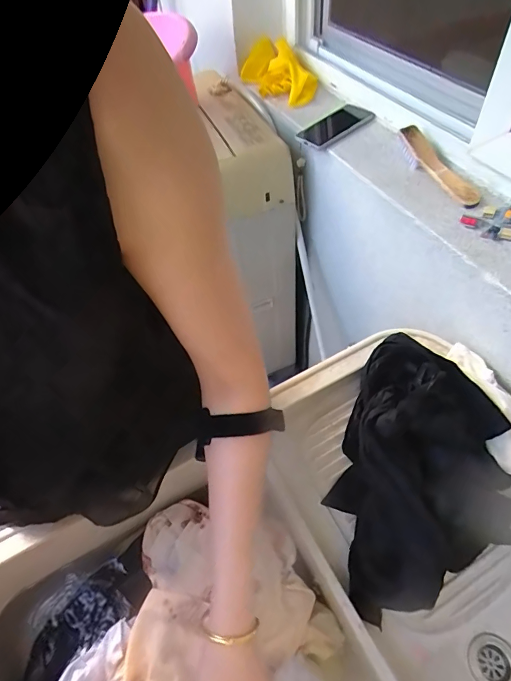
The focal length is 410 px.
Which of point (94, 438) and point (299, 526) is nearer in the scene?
point (94, 438)

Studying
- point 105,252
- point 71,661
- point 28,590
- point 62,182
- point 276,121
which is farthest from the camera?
point 276,121

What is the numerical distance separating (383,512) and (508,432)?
20.6 cm

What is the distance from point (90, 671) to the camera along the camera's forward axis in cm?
53.5

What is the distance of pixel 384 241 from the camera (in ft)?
2.509

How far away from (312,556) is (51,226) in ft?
1.777

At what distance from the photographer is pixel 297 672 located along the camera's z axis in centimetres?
52.4

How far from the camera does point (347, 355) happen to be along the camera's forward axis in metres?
0.675

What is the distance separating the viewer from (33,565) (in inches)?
24.22

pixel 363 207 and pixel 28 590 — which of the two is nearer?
pixel 28 590

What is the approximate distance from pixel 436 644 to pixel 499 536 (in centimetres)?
16.4

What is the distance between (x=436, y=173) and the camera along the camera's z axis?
2.343 feet

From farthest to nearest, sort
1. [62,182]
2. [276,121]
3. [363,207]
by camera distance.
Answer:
[276,121] > [363,207] > [62,182]

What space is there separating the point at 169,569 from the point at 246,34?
1.125 metres

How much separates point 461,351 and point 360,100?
1.816 feet

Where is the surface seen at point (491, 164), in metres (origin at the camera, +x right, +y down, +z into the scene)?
(0.370, -0.277, 0.648)

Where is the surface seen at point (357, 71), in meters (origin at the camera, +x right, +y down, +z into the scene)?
(0.211, -0.553, 0.849)

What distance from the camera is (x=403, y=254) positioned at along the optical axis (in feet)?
2.386

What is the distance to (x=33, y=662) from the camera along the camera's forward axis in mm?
531

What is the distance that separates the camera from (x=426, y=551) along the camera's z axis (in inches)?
20.35

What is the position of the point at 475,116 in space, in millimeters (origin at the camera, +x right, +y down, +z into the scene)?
(393, -402, 739)

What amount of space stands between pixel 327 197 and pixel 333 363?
408 millimetres

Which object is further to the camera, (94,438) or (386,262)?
(386,262)
